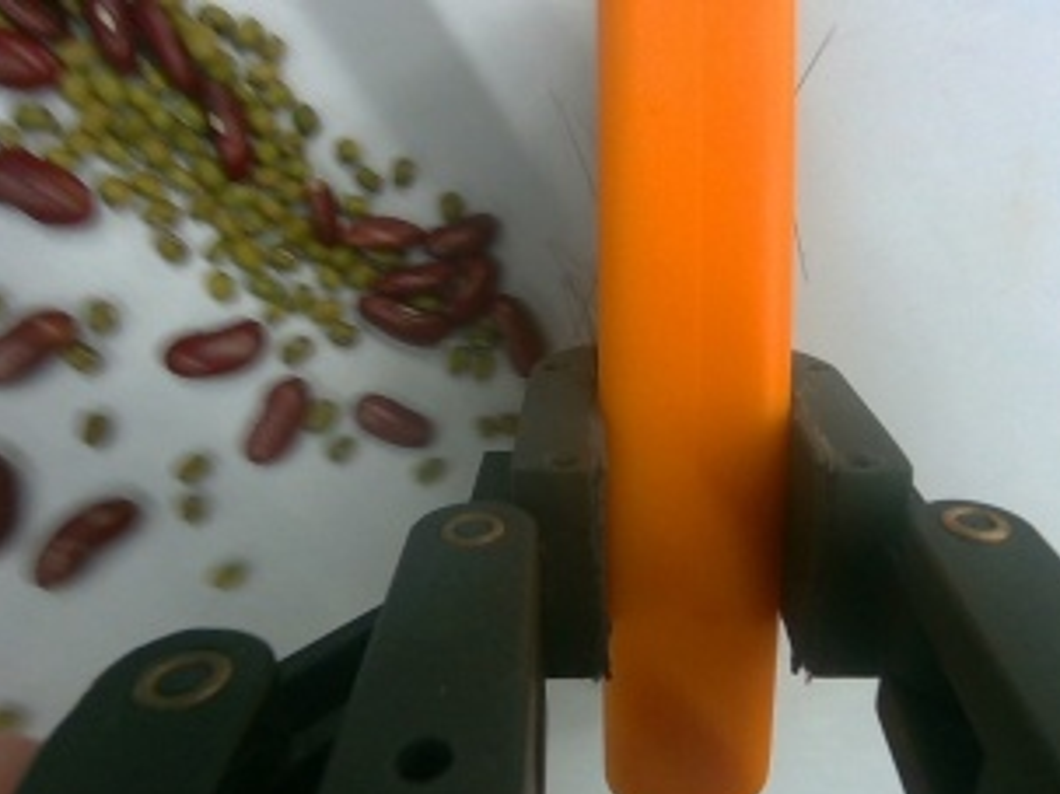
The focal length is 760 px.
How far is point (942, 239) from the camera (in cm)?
18.4
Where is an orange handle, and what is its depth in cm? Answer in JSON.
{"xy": [697, 57], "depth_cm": 6.9}
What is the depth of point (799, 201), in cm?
16.7
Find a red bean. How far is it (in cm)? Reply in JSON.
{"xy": [106, 519], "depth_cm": 11.7}
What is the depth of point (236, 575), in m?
0.126
